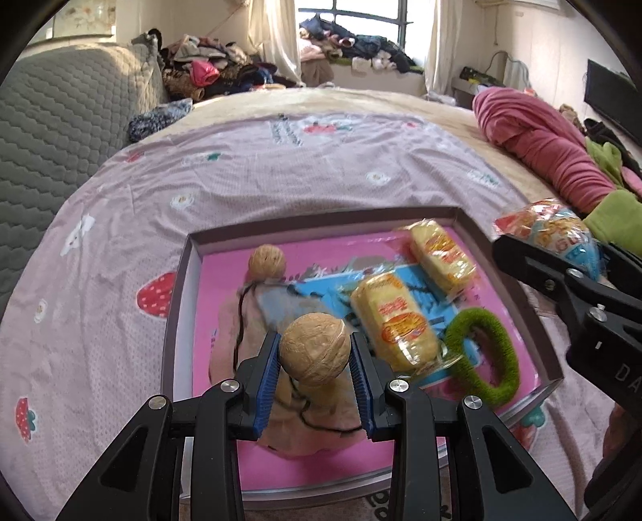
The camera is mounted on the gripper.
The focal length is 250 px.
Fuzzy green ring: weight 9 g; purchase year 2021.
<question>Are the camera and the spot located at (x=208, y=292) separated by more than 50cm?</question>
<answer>no</answer>
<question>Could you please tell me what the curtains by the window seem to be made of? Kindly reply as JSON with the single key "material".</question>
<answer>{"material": "fabric"}</answer>
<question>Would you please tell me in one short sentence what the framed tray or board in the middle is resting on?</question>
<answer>It is resting on a bed covered with a printed sheet.</answer>
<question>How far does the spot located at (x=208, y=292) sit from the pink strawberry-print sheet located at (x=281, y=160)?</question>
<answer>~24.9cm</answer>
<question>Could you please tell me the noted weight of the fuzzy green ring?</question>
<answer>9 g</answer>
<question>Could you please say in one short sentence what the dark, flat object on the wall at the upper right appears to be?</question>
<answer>It appears to be a flat-screen television or monitor.</answer>
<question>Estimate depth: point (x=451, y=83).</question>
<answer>It's 192.3cm away.</answer>
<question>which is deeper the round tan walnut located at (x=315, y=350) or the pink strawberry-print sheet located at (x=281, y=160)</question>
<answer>The pink strawberry-print sheet.</answer>
